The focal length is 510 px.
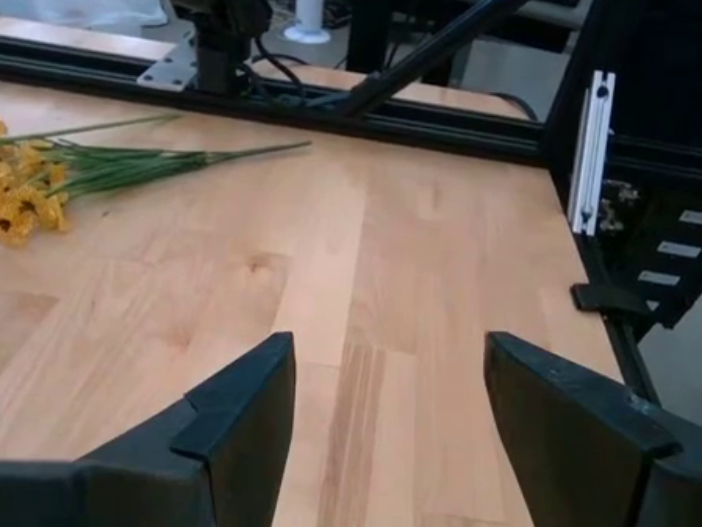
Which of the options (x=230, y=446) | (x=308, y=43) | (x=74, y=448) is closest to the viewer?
(x=230, y=446)

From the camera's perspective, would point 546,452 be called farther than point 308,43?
No

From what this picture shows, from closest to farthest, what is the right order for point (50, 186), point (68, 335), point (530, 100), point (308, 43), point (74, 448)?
point (74, 448), point (68, 335), point (50, 186), point (530, 100), point (308, 43)

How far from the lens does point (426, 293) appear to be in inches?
14.66

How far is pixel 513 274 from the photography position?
40.1 cm

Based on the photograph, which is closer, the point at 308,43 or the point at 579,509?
the point at 579,509

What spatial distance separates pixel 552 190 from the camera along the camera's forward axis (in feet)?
1.69

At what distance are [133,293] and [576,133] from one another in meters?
0.43

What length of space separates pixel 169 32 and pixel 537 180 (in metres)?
2.08

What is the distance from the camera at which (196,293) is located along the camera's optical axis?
344mm

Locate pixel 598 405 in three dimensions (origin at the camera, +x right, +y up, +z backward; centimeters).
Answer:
(3.5, -2.0, -7.1)

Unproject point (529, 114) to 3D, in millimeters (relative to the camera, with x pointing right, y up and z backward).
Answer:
(223, 186, -641)

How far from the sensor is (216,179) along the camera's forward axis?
1.485 feet

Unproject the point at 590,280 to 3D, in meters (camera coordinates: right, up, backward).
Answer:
(0.192, -0.014, -0.408)

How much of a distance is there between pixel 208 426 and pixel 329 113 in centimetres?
50.7

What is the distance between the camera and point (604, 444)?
0.217 feet

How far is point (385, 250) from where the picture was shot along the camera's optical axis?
0.40 metres

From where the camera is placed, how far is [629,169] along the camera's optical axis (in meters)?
0.54

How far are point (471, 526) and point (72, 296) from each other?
0.28 m

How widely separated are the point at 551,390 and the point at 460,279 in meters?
0.31

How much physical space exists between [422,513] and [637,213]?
462 millimetres

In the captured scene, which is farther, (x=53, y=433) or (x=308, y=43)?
(x=308, y=43)

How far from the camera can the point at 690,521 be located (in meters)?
0.05
